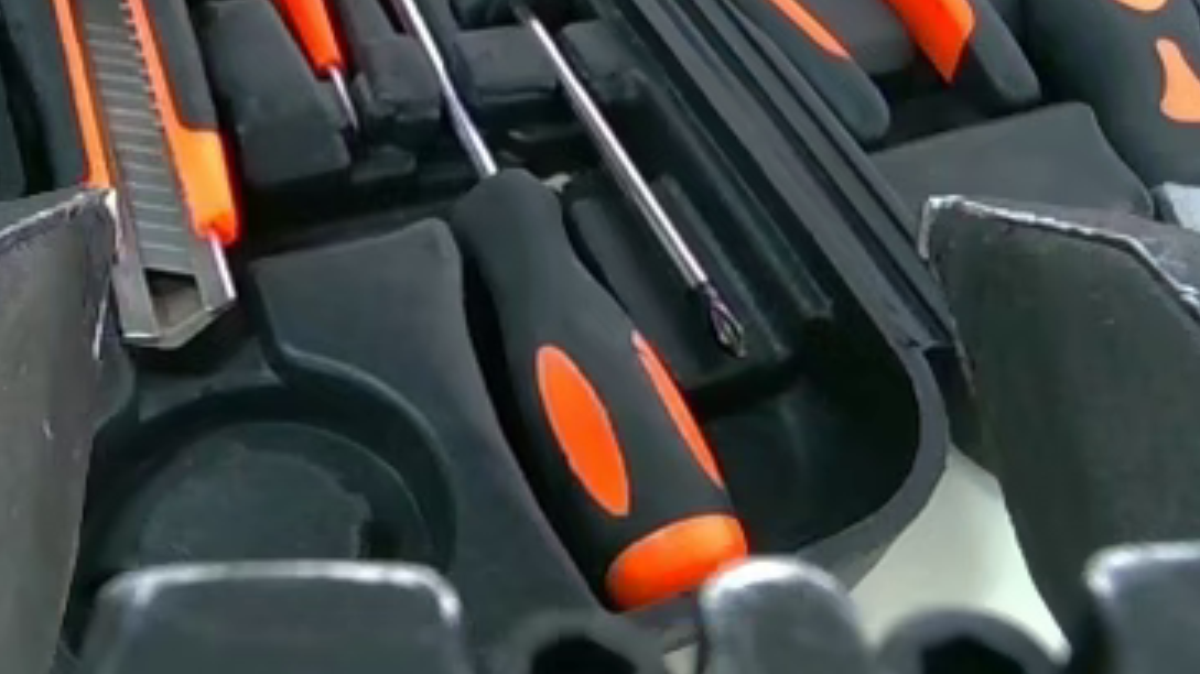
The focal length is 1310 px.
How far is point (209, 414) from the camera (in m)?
0.20
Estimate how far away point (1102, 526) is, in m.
0.08
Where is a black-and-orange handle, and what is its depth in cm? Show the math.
Location: (619, 450)
Opposite edges: (521, 418), (654, 351)
Apparent size = √((654 - 521)² + (418 - 351)²) = 149 px
Real size ≈ 2.4 cm
Depth = focal length × real size / apparent size = 1310 × 2.4 / 149 = 21.1 cm
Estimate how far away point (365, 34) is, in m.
0.27
